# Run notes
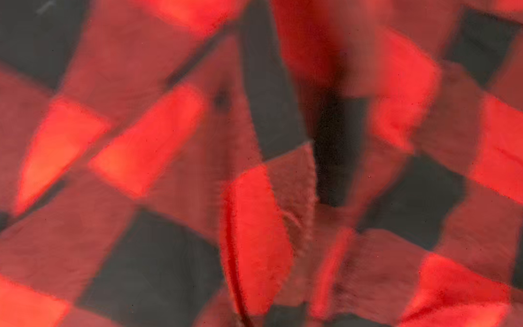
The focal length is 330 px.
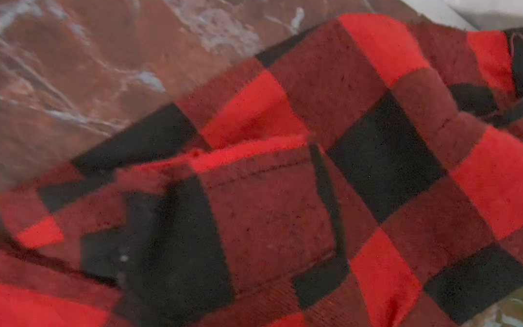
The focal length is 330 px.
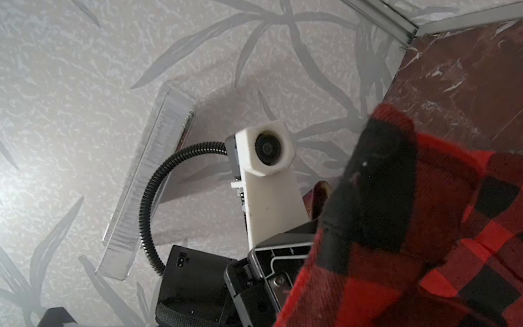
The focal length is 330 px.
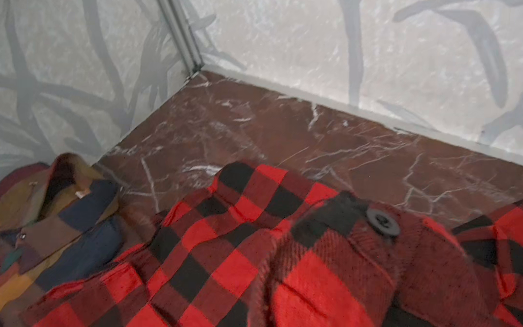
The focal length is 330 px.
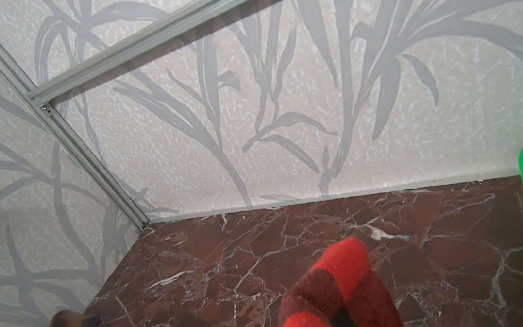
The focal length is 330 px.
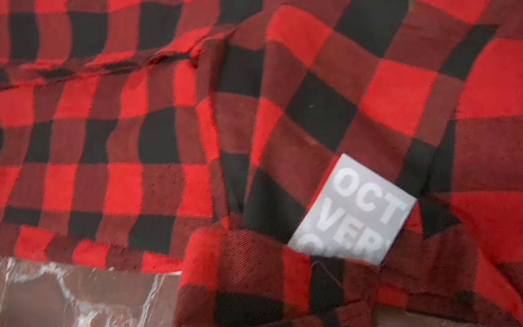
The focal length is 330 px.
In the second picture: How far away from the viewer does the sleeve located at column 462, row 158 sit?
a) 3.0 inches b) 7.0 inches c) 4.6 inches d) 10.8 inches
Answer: c)
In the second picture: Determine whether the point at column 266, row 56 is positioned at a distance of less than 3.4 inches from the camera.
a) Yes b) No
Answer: b)
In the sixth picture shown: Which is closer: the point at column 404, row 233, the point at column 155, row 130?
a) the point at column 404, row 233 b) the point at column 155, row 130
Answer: a)
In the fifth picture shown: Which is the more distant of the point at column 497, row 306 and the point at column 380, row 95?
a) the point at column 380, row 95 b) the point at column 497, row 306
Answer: a)
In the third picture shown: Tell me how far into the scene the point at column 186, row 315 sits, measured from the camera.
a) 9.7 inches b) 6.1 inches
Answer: a)
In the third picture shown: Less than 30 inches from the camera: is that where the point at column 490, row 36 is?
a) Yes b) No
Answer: a)
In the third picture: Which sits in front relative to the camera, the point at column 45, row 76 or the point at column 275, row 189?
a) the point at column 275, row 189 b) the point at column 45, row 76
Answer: a)
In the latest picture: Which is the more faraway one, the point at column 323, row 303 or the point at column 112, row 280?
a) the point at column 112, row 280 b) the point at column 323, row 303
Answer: a)
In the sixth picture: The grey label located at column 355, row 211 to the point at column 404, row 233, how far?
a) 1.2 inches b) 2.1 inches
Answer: a)
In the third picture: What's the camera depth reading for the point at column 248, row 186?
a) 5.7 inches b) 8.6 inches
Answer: b)
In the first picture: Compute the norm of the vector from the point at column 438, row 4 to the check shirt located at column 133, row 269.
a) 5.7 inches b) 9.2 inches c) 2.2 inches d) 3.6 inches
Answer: a)
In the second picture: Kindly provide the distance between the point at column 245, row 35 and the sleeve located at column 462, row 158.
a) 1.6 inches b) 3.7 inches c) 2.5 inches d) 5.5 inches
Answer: b)
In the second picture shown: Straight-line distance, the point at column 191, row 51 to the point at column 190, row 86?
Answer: 0.5 inches
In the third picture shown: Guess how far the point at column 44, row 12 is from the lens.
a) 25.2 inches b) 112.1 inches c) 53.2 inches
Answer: a)
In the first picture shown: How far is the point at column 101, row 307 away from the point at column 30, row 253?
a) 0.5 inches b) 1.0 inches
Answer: b)
